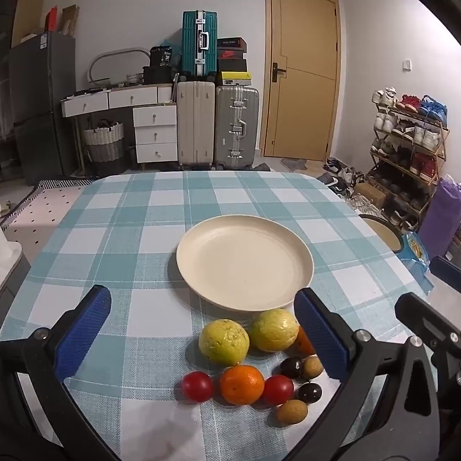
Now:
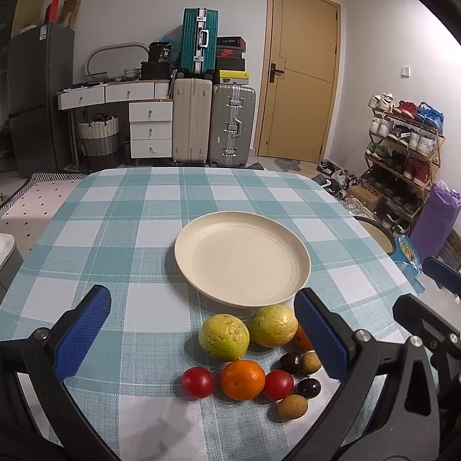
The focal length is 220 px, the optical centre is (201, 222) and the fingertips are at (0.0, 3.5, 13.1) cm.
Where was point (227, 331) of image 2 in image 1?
[225, 336]
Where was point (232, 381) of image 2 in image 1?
[230, 386]
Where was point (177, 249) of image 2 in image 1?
[179, 254]
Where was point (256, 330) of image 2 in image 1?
[256, 335]
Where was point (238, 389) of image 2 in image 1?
[236, 394]
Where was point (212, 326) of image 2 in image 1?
[211, 331]
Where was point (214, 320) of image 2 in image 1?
[213, 325]
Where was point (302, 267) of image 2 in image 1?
[305, 270]
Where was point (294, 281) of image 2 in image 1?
[296, 284]
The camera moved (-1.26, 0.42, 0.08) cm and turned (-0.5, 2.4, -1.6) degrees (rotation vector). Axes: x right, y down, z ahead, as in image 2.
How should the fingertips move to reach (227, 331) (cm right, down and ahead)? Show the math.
In image 1: (225, 336)
Lens distortion: noticeable, but triangulation still works here
With the camera's turn undone = (225, 336) rotated by (0.5, -2.4, 1.6) degrees = (212, 334)
Parallax in x = 212 - 227 = -15 px
Pixels from centre = 212 - 201 = 11 px
Depth = (focal length * move right - pixels from centre * move ahead) / parallax = (220 * (-1.26) - 11 * 0.08) / (-15) = (-277.2 - 0.88) / (-15) = -278.08 / (-15) = 18.5 cm
Right of the camera: about 2.3 cm
Down from the camera: about 10.1 cm
Offset = (right, down, depth) - fingertips = (2.3, 10.1, 18.5) - (0.0, 3.5, 13.1) = (2.3, 6.6, 5.4) cm
Is that point where the fingertips would close? no
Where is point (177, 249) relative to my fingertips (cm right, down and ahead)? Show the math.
In image 1: (179, 254)
Lens distortion: small
With the camera's turn undone = (179, 254) rotated by (0.5, -2.4, 1.6) degrees = (169, 251)
Parallax in x = 169 - 177 = -8 px, too small to triangulate
Estimated depth: about 32.9 cm
Right of the camera = (x - centre x) * depth / focal length = (177 - 201) * 32.9 / 220 = -3.6 cm
Down from the camera = (y - centre y) * depth / focal length = (249 - 222) * 32.9 / 220 = 4.0 cm
Offset = (right, down, depth) - fingertips = (-3.6, 4.0, 32.9) - (0.0, 3.5, 13.1) = (-3.6, 0.5, 19.8) cm
Is that point where the fingertips would close? no
